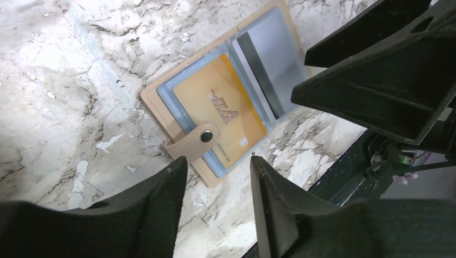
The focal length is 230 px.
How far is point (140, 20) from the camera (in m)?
0.163
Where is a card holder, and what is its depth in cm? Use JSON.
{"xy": [217, 99], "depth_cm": 19.3}
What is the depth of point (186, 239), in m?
0.209
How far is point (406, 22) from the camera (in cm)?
17.1
